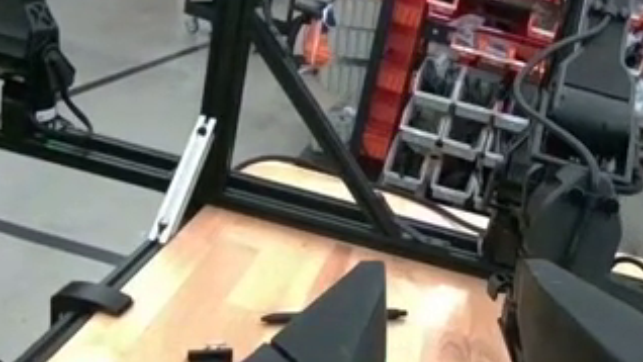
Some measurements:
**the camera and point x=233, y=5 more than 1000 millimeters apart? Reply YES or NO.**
NO

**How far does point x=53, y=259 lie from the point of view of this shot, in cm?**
218

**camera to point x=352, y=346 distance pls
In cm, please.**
7

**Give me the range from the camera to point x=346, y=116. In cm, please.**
301

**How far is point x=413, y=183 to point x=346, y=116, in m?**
0.68

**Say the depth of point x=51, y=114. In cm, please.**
83

